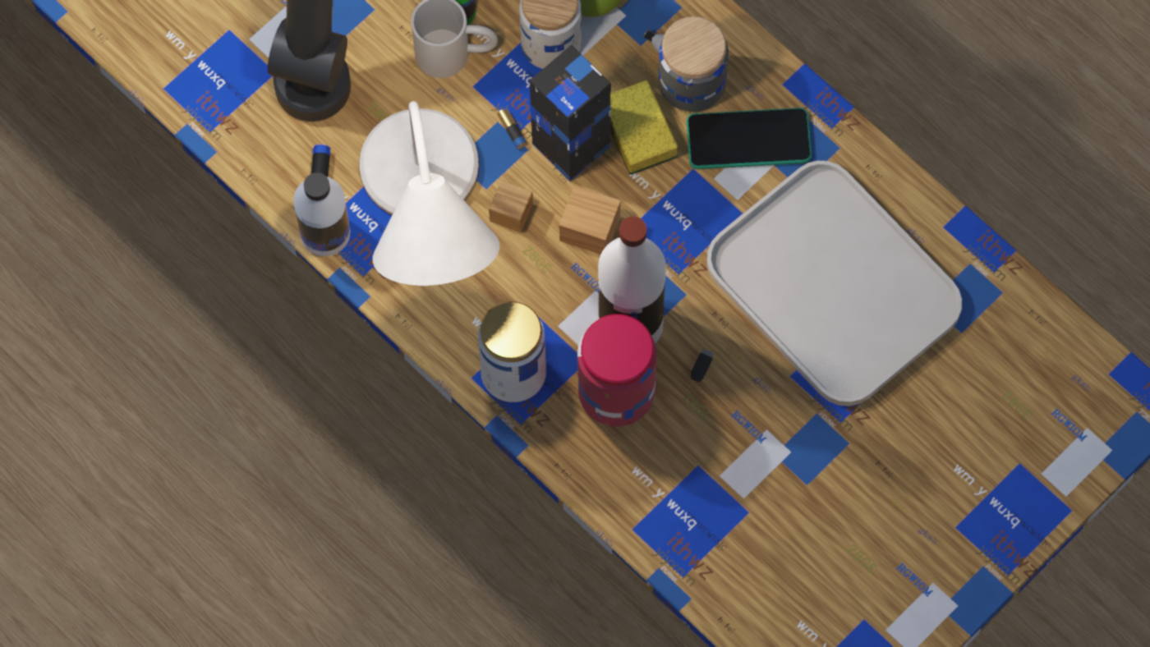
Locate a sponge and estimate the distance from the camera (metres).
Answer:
(641, 128), 4.508 metres

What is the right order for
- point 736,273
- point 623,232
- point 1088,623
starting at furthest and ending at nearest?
point 1088,623 → point 736,273 → point 623,232

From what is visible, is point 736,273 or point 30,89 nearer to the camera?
point 736,273

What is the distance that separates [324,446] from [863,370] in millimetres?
1034

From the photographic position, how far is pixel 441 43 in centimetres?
448.4

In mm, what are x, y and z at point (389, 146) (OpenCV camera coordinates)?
(-221, -211, 4519)

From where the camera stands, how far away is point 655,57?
4.577 metres

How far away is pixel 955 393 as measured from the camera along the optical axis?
14.520ft

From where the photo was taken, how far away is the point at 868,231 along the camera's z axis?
4.494 metres

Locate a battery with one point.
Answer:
(512, 128)

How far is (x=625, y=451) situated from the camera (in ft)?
14.446

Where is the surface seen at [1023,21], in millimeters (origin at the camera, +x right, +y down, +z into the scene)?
(640, -431, 5420)

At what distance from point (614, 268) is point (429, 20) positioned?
48.2 centimetres

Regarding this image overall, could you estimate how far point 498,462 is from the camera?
5194 mm

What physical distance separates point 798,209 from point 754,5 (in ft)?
3.220

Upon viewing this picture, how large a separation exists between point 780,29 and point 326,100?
3.559ft

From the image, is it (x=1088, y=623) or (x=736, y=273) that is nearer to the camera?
(x=736, y=273)

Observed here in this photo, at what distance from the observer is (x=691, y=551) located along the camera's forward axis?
171.68 inches

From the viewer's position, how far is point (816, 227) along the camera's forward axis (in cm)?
449.6
